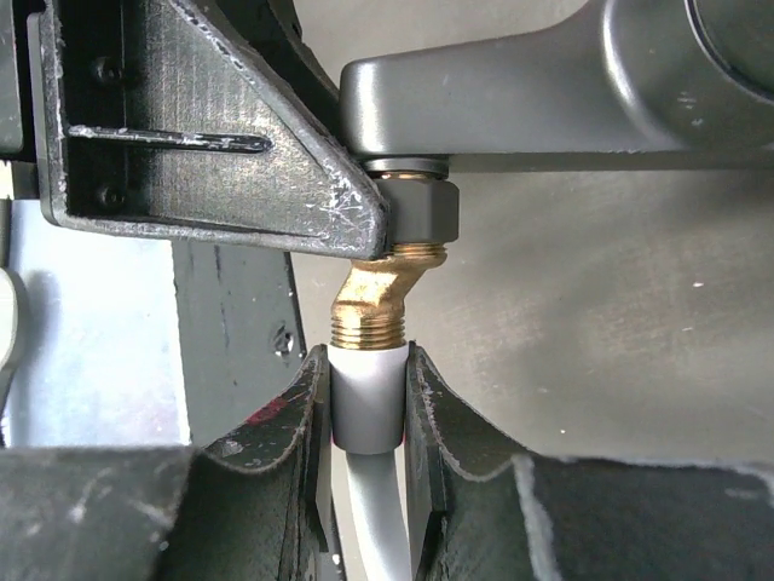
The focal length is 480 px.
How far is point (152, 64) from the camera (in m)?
0.114
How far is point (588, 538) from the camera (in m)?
0.031
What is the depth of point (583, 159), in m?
0.107
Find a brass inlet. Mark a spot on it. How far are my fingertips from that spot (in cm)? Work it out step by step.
Where the fingertips would meet: pixel (375, 359), depth: about 14.9 cm
Brass inlet: pixel (369, 309), depth: about 12.0 cm
Ahead = object depth - fingertip depth = 12.0 - 14.9 = -2.9 cm
Right of the fingertips: about -0.1 cm
Down from the fingertips: about -1.6 cm
Total distance = sqrt(ahead^2 + right^2 + down^2) = sqrt((-2.9)^2 + (-0.1)^2 + (-1.6)^2) = 3.3 cm
